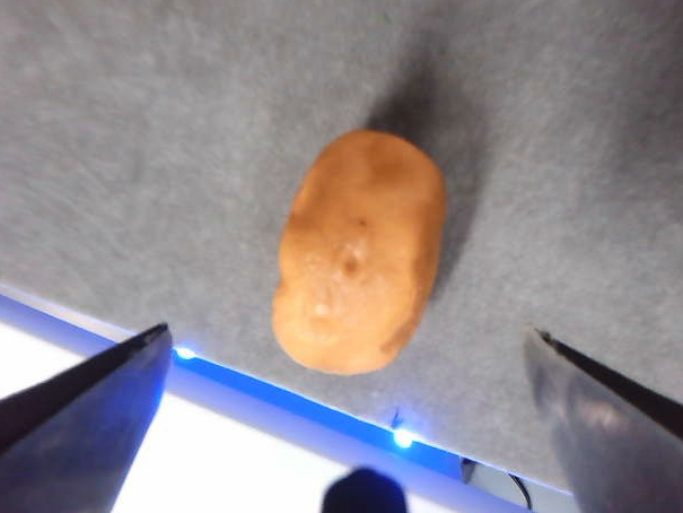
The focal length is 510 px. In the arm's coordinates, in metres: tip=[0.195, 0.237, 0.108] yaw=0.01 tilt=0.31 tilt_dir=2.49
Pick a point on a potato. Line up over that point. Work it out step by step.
Potato: at (360, 254)
Where the gripper would land: (391, 311)
Offset right in the picture ≈ -0.010 m
Offset up in the picture ≈ 0.018 m
Picture right, in the arm's axes = (cos(yaw), sin(yaw)) = (cos(0.01), sin(0.01)) = (1.000, 0.010)
Picture up, in the arm's axes = (-sin(yaw), cos(yaw)) = (-0.010, 1.000)
Move = offset right × picture right + offset up × picture up = -0.010 × (1.000, 0.010) + 0.018 × (-0.010, 1.000) = (-0.010, 0.018) m
Target = tip + move = (0.195, 0.237) + (-0.010, 0.018) = (0.185, 0.255) m
Length of the move = √((-0.010)² + 0.018²) = 0.021 m
Already lined up (within 0.02 m)? 0.021 ≥ 0.02, so no
